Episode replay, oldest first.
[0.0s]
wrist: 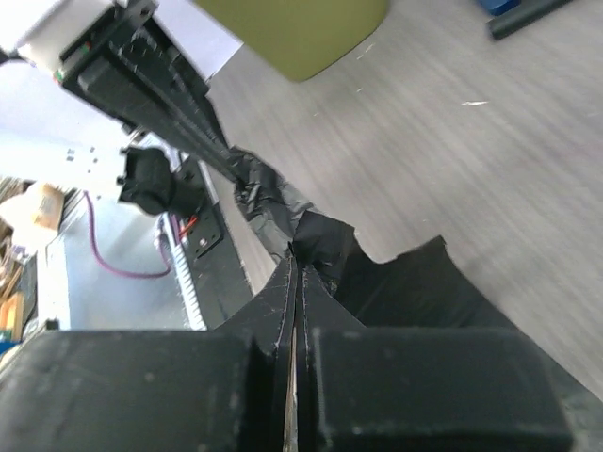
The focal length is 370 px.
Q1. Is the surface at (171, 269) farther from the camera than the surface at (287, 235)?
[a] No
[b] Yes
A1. [b] Yes

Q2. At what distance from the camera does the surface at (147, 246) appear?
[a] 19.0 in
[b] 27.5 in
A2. [b] 27.5 in

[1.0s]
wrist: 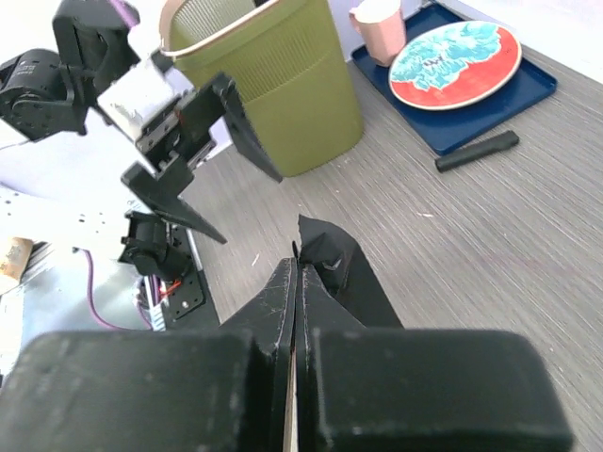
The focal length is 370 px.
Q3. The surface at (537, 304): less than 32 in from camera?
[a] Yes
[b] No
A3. [a] Yes

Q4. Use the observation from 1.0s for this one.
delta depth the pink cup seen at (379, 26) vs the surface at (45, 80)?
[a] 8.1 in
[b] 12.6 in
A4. [b] 12.6 in

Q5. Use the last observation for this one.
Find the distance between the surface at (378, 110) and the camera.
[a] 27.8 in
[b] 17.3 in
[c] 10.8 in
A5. [a] 27.8 in

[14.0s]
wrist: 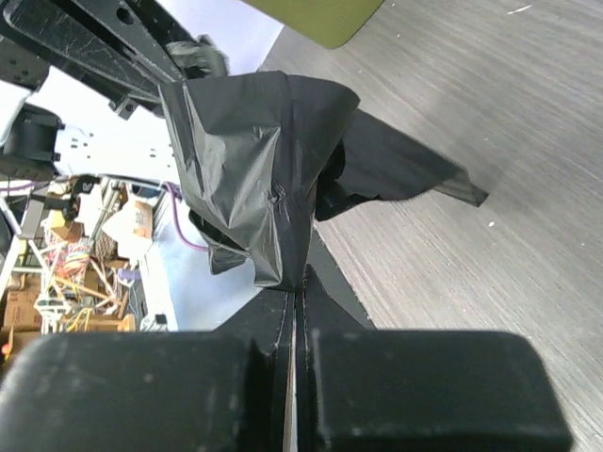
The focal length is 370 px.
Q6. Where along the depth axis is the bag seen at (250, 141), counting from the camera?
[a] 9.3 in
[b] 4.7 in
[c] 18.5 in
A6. [b] 4.7 in

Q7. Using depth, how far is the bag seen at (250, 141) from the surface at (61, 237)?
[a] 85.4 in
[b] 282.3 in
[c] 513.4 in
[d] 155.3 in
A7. [d] 155.3 in

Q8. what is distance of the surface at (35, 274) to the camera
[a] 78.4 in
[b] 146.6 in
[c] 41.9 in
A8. [b] 146.6 in

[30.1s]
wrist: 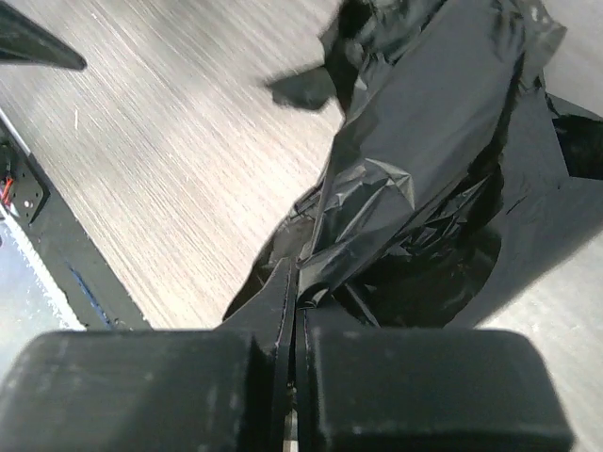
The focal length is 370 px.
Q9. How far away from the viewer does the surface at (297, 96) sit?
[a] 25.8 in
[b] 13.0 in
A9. [b] 13.0 in

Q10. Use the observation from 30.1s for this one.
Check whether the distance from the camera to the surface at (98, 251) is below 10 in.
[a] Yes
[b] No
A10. [b] No

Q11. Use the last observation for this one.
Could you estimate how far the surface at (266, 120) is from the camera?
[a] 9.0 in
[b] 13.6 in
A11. [b] 13.6 in

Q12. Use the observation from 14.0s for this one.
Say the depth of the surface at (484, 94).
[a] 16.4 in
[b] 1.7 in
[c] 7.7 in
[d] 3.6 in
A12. [a] 16.4 in

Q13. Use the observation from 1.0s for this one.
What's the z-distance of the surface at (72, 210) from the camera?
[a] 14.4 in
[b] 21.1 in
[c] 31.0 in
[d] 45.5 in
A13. [b] 21.1 in

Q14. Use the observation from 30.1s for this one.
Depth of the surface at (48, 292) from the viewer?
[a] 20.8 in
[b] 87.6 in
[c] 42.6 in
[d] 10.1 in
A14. [a] 20.8 in

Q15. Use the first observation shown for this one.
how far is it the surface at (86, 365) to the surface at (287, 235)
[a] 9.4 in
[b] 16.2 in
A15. [a] 9.4 in

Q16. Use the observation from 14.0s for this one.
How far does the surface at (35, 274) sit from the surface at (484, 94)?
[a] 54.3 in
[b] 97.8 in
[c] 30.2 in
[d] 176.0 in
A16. [d] 176.0 in

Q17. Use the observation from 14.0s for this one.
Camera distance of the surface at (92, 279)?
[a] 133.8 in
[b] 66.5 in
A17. [a] 133.8 in

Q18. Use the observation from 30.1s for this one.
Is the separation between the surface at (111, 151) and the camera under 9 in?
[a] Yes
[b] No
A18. [b] No

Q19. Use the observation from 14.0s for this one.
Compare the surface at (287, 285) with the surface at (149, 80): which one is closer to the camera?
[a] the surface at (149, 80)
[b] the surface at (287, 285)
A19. [b] the surface at (287, 285)

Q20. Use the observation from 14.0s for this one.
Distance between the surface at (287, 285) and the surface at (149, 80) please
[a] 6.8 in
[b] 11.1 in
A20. [a] 6.8 in

